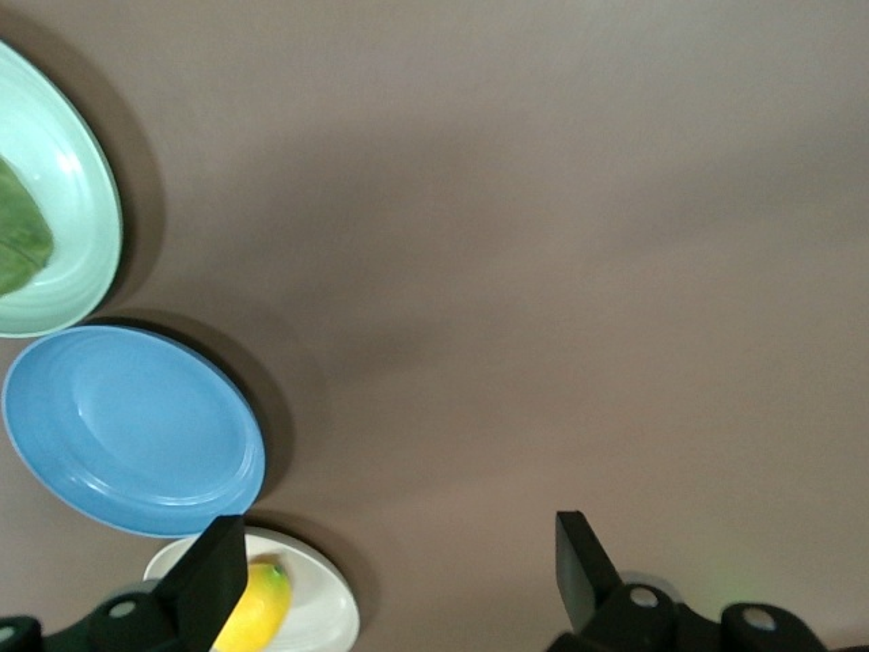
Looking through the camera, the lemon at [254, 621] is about 43.2 centimeters away.
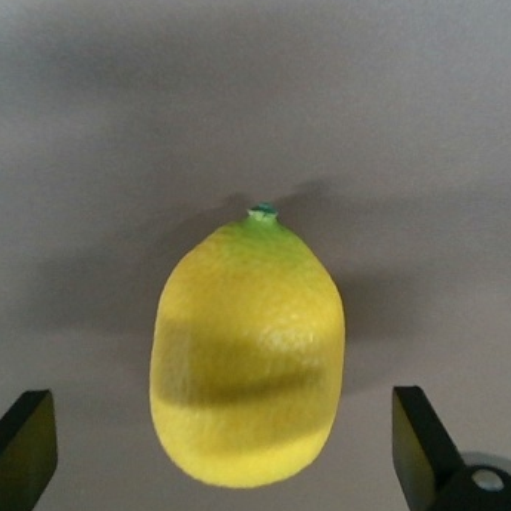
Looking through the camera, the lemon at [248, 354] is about 15.7 centimeters away.
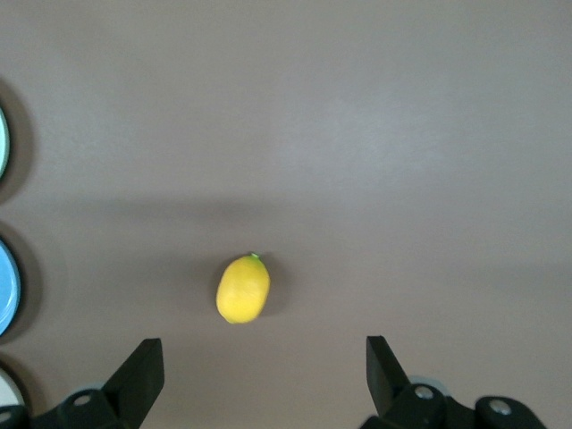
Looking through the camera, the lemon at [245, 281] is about 41.9 centimeters away.
